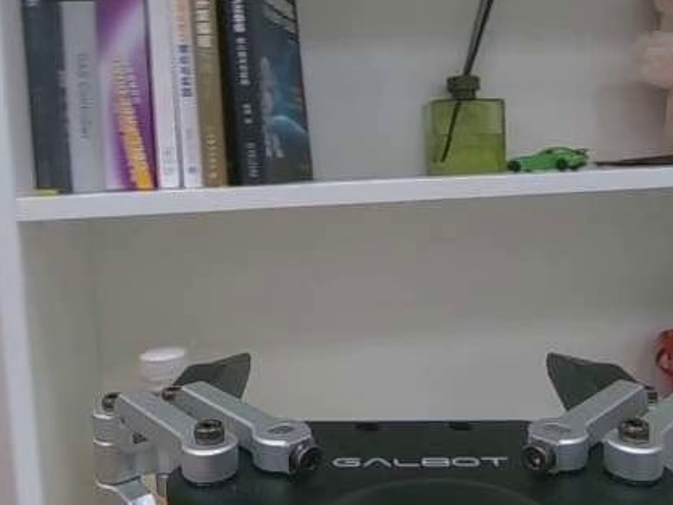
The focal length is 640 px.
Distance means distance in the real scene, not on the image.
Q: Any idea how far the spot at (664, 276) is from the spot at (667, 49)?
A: 314 mm
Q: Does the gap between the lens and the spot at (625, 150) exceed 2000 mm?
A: No
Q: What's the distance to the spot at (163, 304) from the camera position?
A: 757 mm
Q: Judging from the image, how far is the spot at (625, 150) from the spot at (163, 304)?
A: 624 mm
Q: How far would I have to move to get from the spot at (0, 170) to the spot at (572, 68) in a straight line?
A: 665 mm
